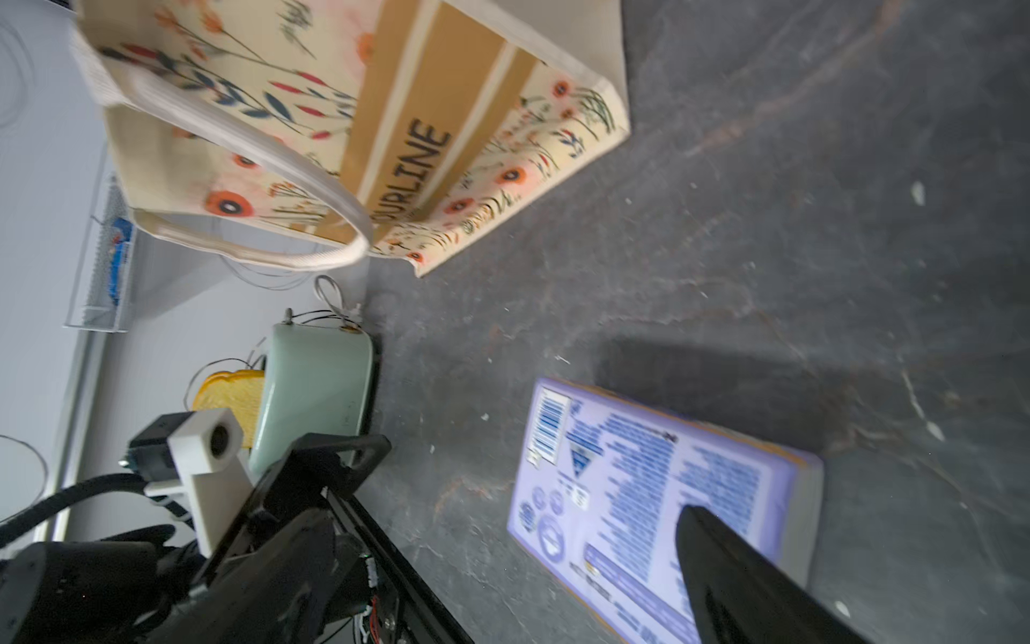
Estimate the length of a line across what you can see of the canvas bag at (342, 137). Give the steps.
Actual span ≈ 32.6 cm
Edge pixels: (109, 137), (625, 137)
Span in pixels = 625 - 109 = 516 px
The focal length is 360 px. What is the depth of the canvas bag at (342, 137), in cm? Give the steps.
Distance from the camera = focal length · actual span / span in pixels = 360 · 32.6 / 516 = 22.7 cm
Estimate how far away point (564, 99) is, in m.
0.27
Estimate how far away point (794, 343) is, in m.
0.17
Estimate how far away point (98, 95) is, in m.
0.17
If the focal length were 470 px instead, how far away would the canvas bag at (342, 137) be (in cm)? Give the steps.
Distance from the camera = focal length · actual span / span in pixels = 470 · 32.6 / 516 = 29.7 cm
